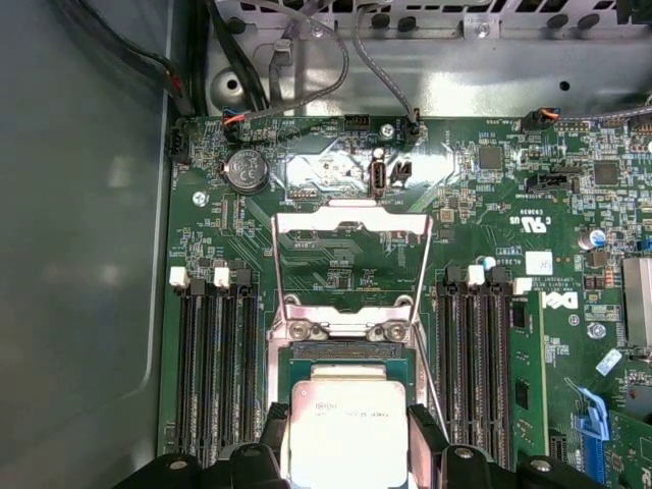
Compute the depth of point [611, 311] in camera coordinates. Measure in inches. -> ~7.6 in.
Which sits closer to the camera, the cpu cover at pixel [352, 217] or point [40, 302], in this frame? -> Point [40, 302].
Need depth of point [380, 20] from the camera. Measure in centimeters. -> ~22.4 cm.
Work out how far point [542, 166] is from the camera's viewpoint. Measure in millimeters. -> ~203 mm.
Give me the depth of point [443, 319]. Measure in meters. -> ~0.193 m.
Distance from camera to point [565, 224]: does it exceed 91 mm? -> Yes.
